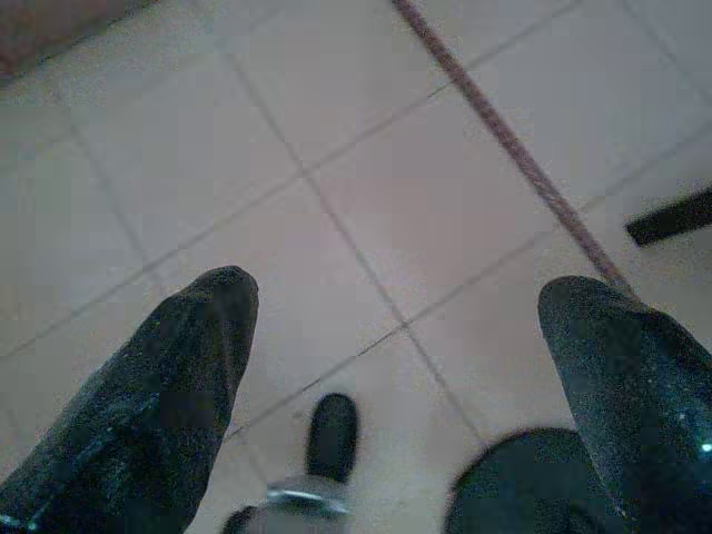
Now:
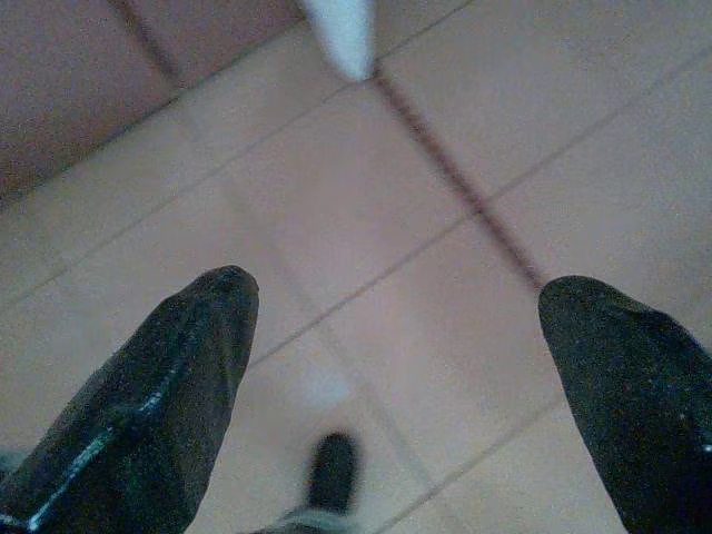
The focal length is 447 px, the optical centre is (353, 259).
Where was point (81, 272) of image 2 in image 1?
[87, 127]
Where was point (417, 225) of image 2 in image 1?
[398, 87]
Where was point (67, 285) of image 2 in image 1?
[73, 138]
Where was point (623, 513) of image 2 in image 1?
on the gripper
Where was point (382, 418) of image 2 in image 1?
[360, 253]
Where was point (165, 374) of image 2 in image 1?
on the gripper
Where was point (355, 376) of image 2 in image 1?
[336, 217]
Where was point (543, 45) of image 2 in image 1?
out of view
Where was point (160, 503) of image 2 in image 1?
on the gripper
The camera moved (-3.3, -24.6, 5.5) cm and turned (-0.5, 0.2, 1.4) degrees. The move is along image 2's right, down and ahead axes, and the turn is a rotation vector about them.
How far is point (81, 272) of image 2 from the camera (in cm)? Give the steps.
Match in image 1: (87, 127)
Lens distortion: small
With the camera's turn undone = (87, 127) rotated by (0.5, -0.2, -1.4) degrees = (81, 129)
Parallax in y = 129 - 272 = -143 px
Pixels from centre = 129 - 259 = -130 px
Depth = (focal length * move down - pixels from centre * move ahead) / parallax = (447 * (-24.6) - (-130) * 5.5) / (-143) = (-10996.2 - (-715)) / (-143) = -10281.2 / (-143) = 71.9 cm
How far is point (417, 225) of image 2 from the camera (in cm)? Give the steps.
Match in image 1: (398, 87)
Lens distortion: small
With the camera's turn undone = (398, 87) rotated by (0.5, -0.2, -1.4) degrees = (392, 82)
Parallax in y = 82 - 225 = -143 px
Pixels from centre = 82 - 259 = -177 px
Depth = (focal length * move down - pixels from centre * move ahead) / parallax = (447 * (-24.6) - (-177) * 5.5) / (-143) = (-10996.2 - (-973.5)) / (-143) = -10022.7 / (-143) = 70.1 cm
